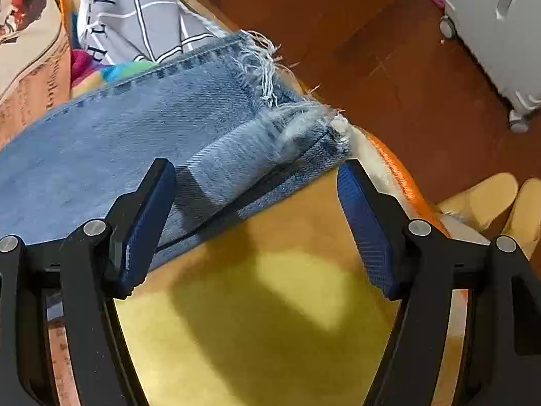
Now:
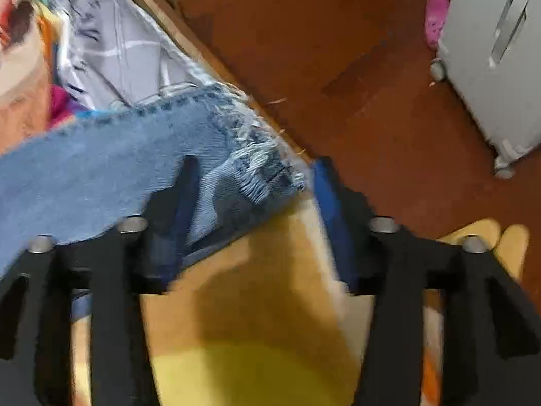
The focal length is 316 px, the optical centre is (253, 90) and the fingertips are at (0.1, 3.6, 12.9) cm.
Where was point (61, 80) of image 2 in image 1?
[82, 44]
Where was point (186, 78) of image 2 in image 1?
[206, 32]
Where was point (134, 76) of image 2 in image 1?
[153, 33]
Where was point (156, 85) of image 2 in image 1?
[177, 39]
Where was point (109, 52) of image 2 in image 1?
[127, 14]
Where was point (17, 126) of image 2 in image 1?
[40, 89]
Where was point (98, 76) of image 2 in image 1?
[118, 36]
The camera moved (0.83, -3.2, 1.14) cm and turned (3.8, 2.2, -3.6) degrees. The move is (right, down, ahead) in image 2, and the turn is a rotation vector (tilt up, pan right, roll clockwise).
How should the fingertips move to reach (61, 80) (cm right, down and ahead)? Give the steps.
Same point in image 1: (82, 44)
Lens distortion: too large to triangulate
Depth: about 29.1 cm
Right of the camera: about -20.4 cm
Down from the camera: about -1.0 cm
From the fingertips = (right, down, depth) - fingertips = (-20.4, -1.0, 29.1) - (0.1, 3.6, 12.9) = (-20.5, -4.6, 16.2) cm
Between the fingers? no
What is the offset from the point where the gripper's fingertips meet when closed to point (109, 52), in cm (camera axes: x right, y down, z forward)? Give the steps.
Same point in image 1: (127, 14)
Lens distortion: too large to triangulate
Depth: about 31.4 cm
Right of the camera: about -15.6 cm
Down from the camera: about -4.1 cm
From the fingertips = (right, down, depth) - fingertips = (-15.6, -4.1, 31.4) - (0.1, 3.6, 12.9) = (-15.7, -7.7, 18.5) cm
Between the fingers? no
